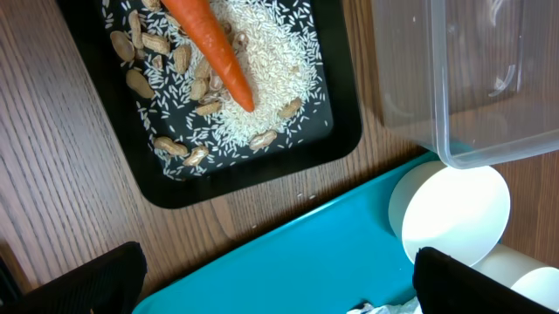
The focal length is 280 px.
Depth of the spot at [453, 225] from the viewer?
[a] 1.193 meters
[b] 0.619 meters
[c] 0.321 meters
c
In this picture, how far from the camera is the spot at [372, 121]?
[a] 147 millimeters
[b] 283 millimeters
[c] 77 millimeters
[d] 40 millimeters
b
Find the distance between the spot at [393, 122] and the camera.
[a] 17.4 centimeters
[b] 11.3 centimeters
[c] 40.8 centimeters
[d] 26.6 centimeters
d
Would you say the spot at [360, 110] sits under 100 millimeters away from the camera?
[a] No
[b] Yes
a
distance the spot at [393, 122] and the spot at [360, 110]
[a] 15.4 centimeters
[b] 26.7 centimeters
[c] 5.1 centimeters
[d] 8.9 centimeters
c
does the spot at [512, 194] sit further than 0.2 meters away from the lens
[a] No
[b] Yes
b
